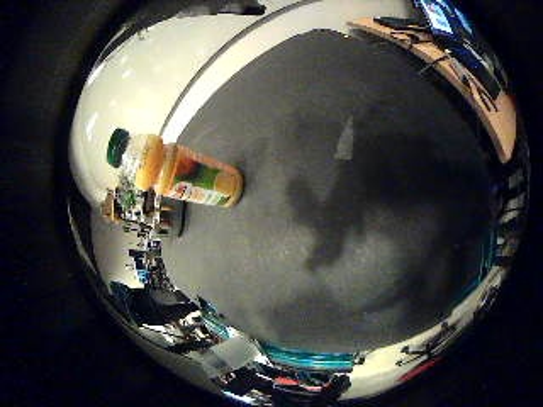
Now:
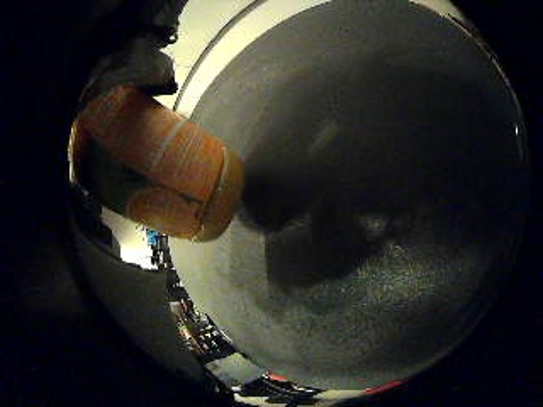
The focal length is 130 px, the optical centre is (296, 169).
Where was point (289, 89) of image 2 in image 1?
[227, 150]
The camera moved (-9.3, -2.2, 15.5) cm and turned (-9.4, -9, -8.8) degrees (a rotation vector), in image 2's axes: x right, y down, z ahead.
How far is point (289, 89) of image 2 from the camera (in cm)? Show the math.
Match in image 1: (227, 150)
Lens distortion: too large to triangulate
Depth: about 12.8 cm
